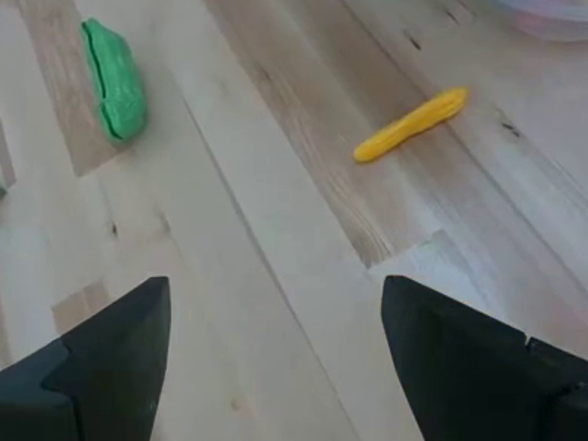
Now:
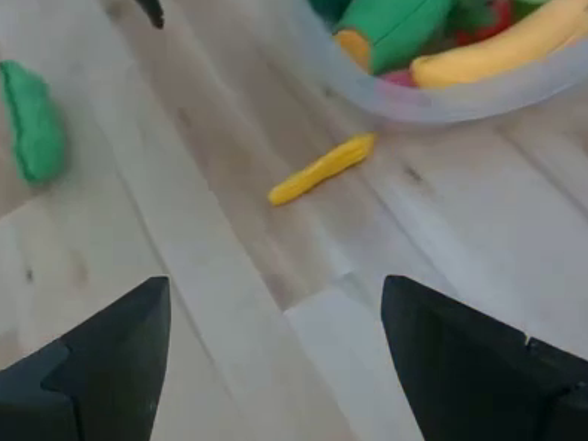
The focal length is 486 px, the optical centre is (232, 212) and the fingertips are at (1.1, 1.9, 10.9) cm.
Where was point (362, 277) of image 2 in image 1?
[452, 236]
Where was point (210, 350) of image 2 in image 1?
[293, 307]
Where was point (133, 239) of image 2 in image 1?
[214, 196]
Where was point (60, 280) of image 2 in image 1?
[143, 235]
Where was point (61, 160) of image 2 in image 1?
[143, 118]
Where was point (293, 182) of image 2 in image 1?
[377, 140]
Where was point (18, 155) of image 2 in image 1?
[102, 114]
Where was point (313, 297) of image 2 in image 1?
[399, 255]
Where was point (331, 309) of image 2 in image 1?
[418, 268]
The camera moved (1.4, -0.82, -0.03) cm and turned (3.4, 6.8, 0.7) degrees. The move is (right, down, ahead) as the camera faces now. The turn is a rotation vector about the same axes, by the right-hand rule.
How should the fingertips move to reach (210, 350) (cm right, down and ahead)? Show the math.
Same point in image 1: (293, 307)
Lens distortion: small
Without the rotation = (293, 307) rotated by (-3.4, -6.8, -0.7) degrees = (237, 336)
Parallax in x = 237 − 210 = 27 px
Pixels from centre = 237 − 232 = 5 px
Depth = (focal length × move right − pixels from centre × move ahead) ÷ parallax = (486 × 1.4 − 5 × (-0.03)) ÷ 27 = (680.4 − (-0.15)) ÷ 27 = 680.55 ÷ 27 = 25.2 cm
Right of the camera = (x − centre x) × depth ÷ focal length = (210 − 232) × 25.2 ÷ 486 = -1.1 cm
Down from the camera = (y − centre y) × depth ÷ focal length = (350 − 212) × 25.2 ÷ 486 = 7.2 cm
From the fingertips = (right, down, depth) − fingertips = (-1.1, 7.2, 25.2) − (1.1, 1.9, 10.9) = (-2.2, 5.3, 14.3) cm
Would closing now pinch that exact spot? no
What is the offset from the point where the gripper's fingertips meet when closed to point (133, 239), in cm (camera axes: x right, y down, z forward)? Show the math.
Same point in image 1: (214, 196)
Lens distortion: small
Without the rotation = (214, 196) rotated by (-3.4, -6.8, -0.7) degrees = (156, 225)
Parallax in x = 156 − 133 = 23 px
Pixels from centre = 156 − 232 = -76 px
Depth = (focal length × move right − pixels from centre × move ahead) ÷ parallax = (486 × 1.4 − (-76) × (-0.03)) ÷ 23 = (680.4 − 2.28) ÷ 23 = 678.12 ÷ 23 = 29.5 cm
Right of the camera = (x − centre x) × depth ÷ focal length = (133 − 232) × 29.5 ÷ 486 = -6.0 cm
Down from the camera = (y − centre y) × depth ÷ focal length = (239 − 212) × 29.5 ÷ 486 = 1.6 cm
From the fingertips = (right, down, depth) − fingertips = (-6.0, 1.6, 29.5) − (1.1, 1.9, 10.9) = (-7.1, -0.3, 18.6) cm
Would closing now pinch that exact spot? no
